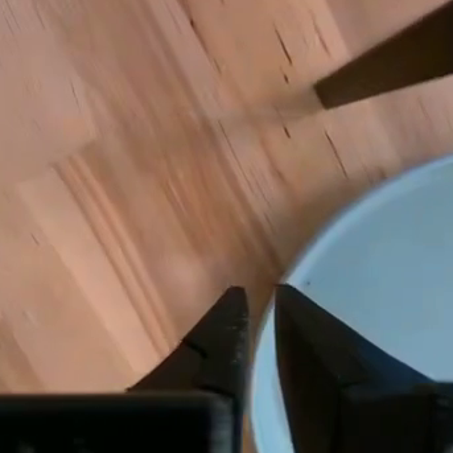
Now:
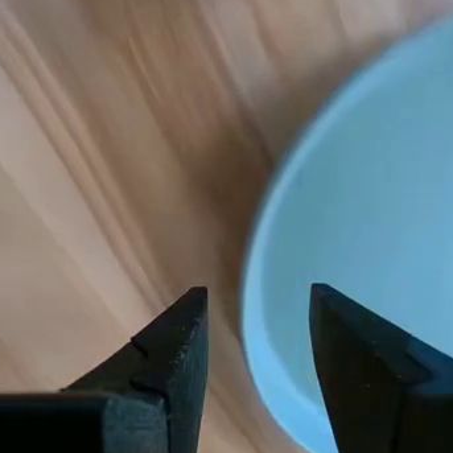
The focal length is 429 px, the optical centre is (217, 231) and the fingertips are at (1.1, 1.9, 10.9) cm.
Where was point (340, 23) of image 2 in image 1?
[339, 162]
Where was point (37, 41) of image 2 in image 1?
[99, 177]
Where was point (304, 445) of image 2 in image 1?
out of view
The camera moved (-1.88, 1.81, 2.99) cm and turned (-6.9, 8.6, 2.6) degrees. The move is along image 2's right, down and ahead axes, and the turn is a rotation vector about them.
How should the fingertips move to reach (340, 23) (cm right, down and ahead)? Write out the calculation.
Match in image 1: (339, 162)
Lens distortion: small
With the camera's turn undone = (339, 162) rotated by (6.9, -8.6, -2.6) degrees = (270, 107)
Parallax in y = 107 − 23 = 84 px
Pixels from centre = 107 − 231 = -124 px
Depth = (focal length × move down − pixels from centre × move ahead) / parallax = (429 × 1.81 − (-124) × 2.99) / 84 = (776.49 − (-370.76)) / 84 = 1147.25 / 84 = 13.7 cm
Right of the camera = (x − centre x) × depth / focal length = (340 − 217) × 13.7 / 429 = 3.9 cm
Down from the camera = (y − centre y) × depth / focal length = (23 − 231) × 13.7 / 429 = -6.6 cm
From the fingertips = (right, down, depth) − fingertips = (3.9, -6.6, 13.7) − (1.1, 1.9, 10.9) = (2.8, -8.5, 2.8) cm
Would closing now pinch that exact spot? no
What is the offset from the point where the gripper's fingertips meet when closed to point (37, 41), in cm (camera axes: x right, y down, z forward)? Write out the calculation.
Match in image 1: (99, 177)
Lens distortion: small
With the camera's turn undone = (99, 177) rotated by (6.9, -8.6, -2.6) degrees = (19, 126)
Parallax in y = 126 − 41 = 85 px
Pixels from centre = 126 − 231 = -105 px
Depth = (focal length × move down − pixels from centre × move ahead) / parallax = (429 × 1.81 − (-105) × 2.99) / 85 = (776.49 − (-313.95)) / 85 = 1090.44 / 85 = 12.8 cm
Right of the camera = (x − centre x) × depth / focal length = (37 − 217) × 12.8 / 429 = -5.4 cm
Down from the camera = (y − centre y) × depth / focal length = (41 − 231) × 12.8 / 429 = -5.7 cm
From the fingertips = (right, down, depth) − fingertips = (-5.4, -5.7, 12.8) − (1.1, 1.9, 10.9) = (-6.5, -7.6, 1.9) cm
Would closing now pinch that exact spot? no
